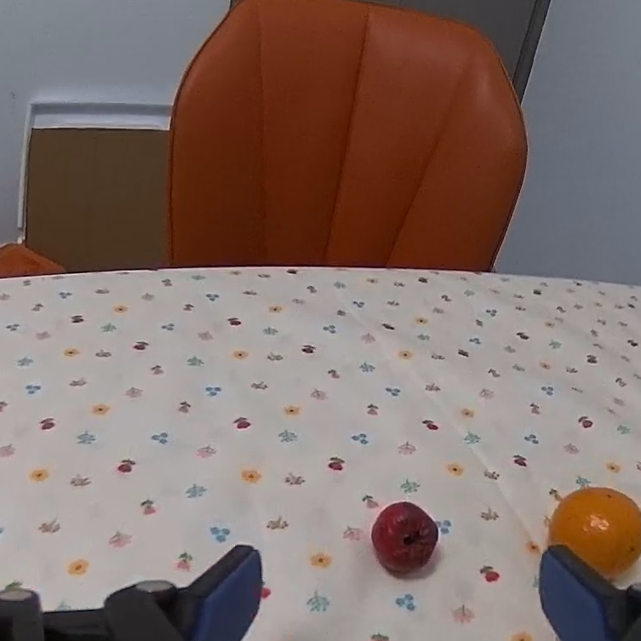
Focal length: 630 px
As for the small dark red fruit and the orange chair, the farther away is the orange chair.
To fit around the small dark red fruit, the fingers should spread 2.6 cm.
From the look of it, the flowered tablecloth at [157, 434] is 26.2 cm from the camera.
